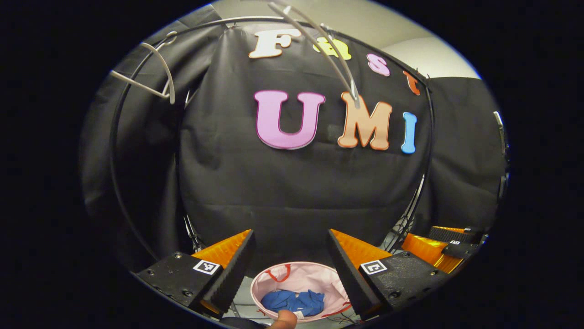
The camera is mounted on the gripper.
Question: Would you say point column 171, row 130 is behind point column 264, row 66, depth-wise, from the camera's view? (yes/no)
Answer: no

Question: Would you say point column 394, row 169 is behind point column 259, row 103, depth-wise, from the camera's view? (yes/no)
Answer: yes

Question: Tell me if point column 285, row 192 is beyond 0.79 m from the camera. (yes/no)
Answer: no

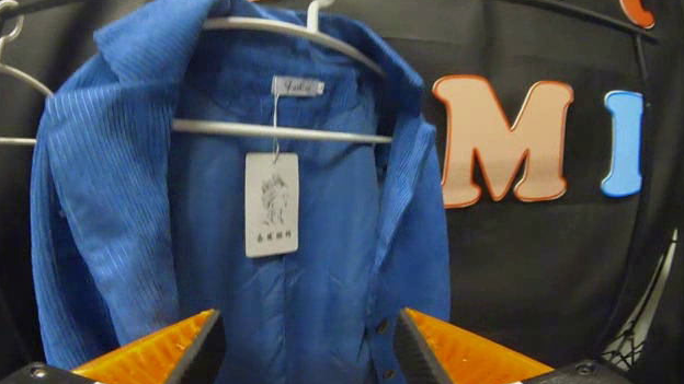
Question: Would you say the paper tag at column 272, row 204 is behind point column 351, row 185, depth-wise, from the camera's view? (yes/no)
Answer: no

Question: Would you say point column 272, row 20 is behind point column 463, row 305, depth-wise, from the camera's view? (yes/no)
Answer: no

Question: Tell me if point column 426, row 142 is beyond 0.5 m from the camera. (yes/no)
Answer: no

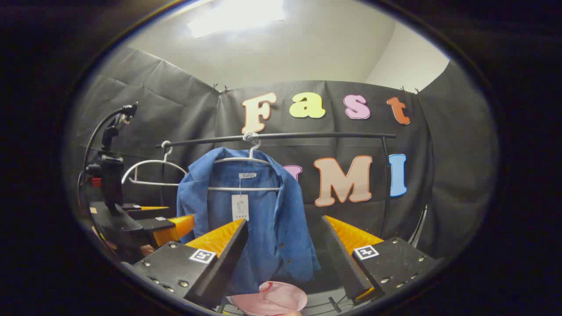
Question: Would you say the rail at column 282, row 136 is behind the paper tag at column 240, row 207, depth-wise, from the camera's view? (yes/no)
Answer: yes

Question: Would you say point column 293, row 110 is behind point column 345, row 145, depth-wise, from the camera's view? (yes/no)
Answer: yes

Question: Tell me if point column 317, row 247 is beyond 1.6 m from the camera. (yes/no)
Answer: no

